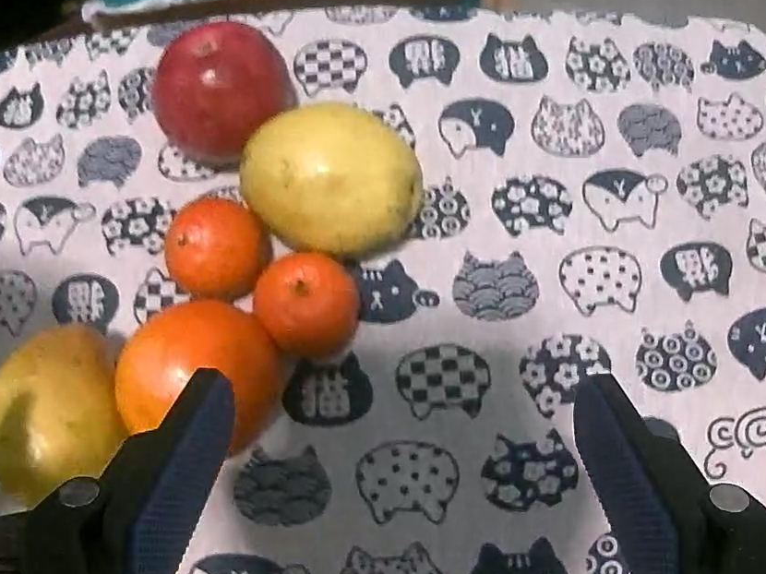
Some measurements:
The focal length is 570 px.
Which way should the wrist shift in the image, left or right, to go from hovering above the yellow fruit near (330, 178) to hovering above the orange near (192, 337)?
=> Left.
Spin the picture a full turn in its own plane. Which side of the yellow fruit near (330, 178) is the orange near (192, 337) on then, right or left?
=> Left.
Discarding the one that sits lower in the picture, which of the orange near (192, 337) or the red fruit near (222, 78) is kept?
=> The red fruit.
